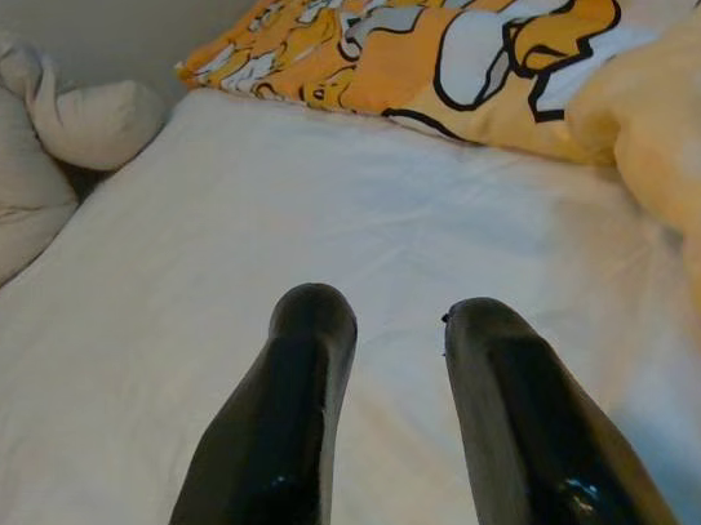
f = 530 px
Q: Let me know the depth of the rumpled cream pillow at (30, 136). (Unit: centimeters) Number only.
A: 92.6
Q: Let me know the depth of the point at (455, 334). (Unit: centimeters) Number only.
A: 10.0
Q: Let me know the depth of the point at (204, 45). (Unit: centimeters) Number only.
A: 109.8
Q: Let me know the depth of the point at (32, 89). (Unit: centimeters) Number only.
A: 90.9
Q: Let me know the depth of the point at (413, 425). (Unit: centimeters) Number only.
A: 20.6
